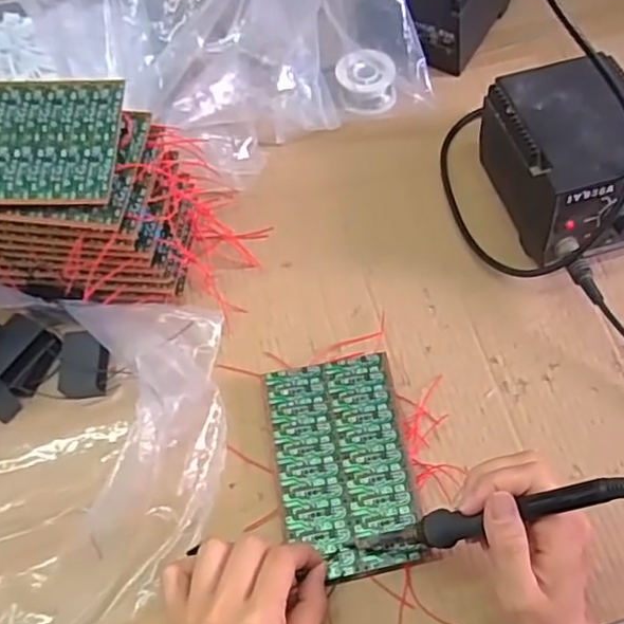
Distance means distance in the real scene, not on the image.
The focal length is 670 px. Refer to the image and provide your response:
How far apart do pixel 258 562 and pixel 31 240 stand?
0.29 m

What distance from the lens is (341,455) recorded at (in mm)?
466

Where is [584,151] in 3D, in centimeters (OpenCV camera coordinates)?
(19.9, -11.6, 47.9)

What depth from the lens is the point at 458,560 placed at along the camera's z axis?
0.42 m

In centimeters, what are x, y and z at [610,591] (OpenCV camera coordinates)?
(19.5, 18.2, 39.2)

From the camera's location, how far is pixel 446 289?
54.3 centimetres

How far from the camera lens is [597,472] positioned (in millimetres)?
438

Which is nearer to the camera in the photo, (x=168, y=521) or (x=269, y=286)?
(x=168, y=521)

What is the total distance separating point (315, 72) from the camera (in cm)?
60.7

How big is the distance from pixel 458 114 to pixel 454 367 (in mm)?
254

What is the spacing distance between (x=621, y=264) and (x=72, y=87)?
42.9 cm

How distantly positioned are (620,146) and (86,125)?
1.224 feet

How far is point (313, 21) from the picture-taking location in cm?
58.6

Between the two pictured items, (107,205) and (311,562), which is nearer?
(311,562)

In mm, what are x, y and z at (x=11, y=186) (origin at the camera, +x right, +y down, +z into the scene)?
(-194, -78, 498)

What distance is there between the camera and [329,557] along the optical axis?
42.7 centimetres

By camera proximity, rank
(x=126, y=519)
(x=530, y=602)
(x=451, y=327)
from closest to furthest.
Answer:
(x=530, y=602) → (x=126, y=519) → (x=451, y=327)

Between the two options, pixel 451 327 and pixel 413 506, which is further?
pixel 451 327

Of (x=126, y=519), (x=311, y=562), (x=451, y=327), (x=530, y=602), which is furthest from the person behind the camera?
(x=451, y=327)

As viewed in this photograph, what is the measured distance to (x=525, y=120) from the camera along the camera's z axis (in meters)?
0.52

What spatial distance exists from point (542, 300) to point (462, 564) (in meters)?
0.22

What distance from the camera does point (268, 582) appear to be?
36.9cm

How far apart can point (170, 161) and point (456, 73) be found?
0.974ft
